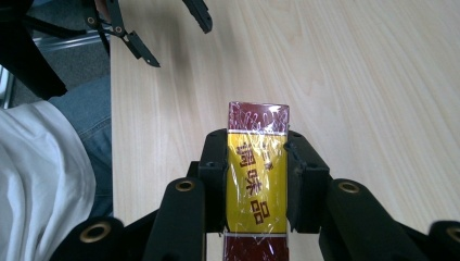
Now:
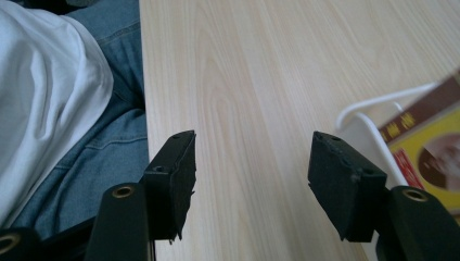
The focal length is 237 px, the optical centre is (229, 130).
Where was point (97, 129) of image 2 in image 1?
hidden
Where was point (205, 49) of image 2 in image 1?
hidden
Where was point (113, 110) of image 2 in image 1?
[96, 212]
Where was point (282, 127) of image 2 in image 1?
out of view
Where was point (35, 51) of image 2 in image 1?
[11, 176]
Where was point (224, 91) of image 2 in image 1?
hidden
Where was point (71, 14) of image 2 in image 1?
[53, 100]
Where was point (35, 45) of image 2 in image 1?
[12, 166]
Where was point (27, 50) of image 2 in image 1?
[4, 179]
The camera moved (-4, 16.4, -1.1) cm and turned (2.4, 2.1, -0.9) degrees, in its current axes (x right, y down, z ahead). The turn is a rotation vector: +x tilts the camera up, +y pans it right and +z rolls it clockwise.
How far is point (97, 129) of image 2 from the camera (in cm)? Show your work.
Same point in image 1: hidden, so can't triangulate
Estimated depth ~ 31.5 cm
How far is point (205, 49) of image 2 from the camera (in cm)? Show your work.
Same point in image 1: hidden, so can't triangulate
Estimated depth ~ 25.4 cm
